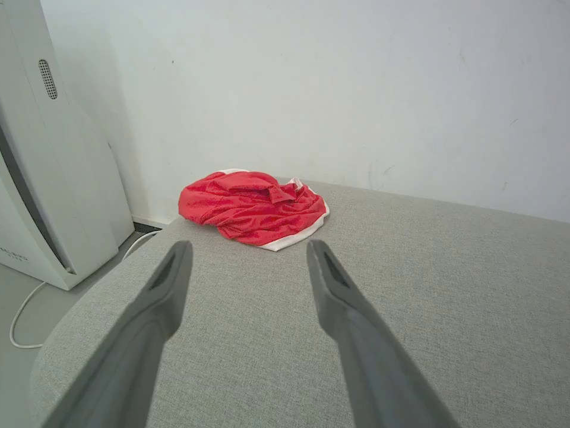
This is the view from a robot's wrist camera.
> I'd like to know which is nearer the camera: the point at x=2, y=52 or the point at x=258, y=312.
point at x=258, y=312
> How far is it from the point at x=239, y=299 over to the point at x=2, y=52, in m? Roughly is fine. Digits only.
0.71
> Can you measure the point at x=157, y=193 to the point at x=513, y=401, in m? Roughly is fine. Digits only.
1.01
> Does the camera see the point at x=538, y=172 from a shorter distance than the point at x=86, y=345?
No
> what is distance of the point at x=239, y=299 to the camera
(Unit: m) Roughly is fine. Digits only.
0.30
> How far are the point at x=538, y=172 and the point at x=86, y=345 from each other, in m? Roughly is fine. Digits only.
0.80
